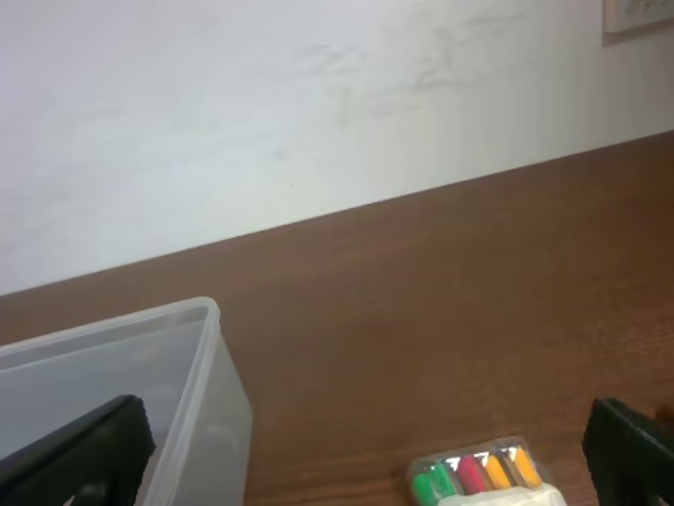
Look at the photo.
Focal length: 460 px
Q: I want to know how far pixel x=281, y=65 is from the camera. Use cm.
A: The camera is separated from pixel x=281, y=65 by 54.7 cm.
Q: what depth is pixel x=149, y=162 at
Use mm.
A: Pixel x=149, y=162 has a depth from the camera of 603 mm.
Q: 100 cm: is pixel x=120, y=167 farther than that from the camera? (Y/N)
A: N
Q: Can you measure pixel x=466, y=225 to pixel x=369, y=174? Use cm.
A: In the real scene, pixel x=466, y=225 and pixel x=369, y=174 are separated by 16.5 cm, point to point.
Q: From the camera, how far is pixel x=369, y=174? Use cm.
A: From the viewpoint of this photo, pixel x=369, y=174 is 61.6 cm away.
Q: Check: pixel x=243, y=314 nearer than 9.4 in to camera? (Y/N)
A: N
